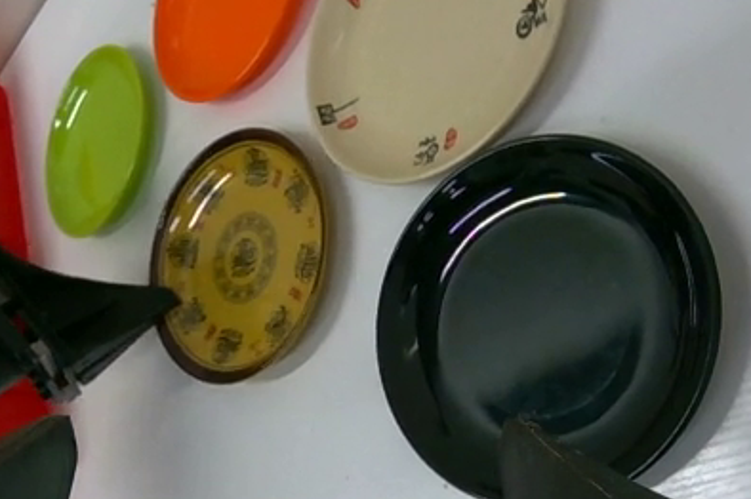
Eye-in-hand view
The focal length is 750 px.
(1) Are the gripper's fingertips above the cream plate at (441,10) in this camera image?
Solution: No.
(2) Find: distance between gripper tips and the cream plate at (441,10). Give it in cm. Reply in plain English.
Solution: Distance is 28.6 cm.
